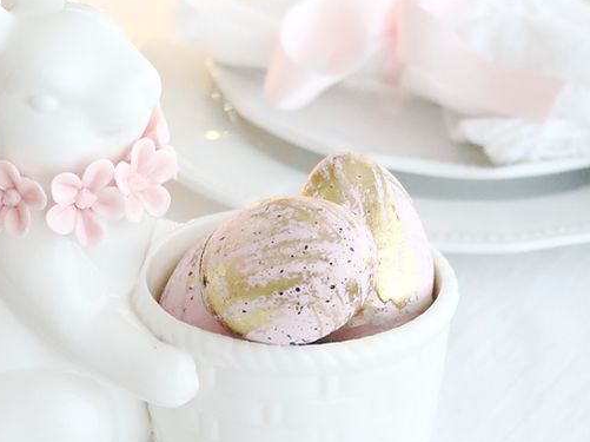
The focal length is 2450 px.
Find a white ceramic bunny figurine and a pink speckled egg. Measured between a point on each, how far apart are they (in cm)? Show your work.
White ceramic bunny figurine: at (14, 268), depth: about 73.6 cm
Pink speckled egg: at (287, 270), depth: about 71.8 cm
Gap across the image: about 8.1 cm
Depth gap = 73.6 - 71.8 = 1.8 cm
Distance = sqrt(gap across the image^2 + depth gap^2) = sqrt(8.1^2 + 1.8^2) = 8.3 cm
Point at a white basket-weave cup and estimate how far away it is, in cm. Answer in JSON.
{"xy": [298, 431], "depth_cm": 72.9}
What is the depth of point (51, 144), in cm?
72.8
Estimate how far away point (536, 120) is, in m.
0.89
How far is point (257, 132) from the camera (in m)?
0.95
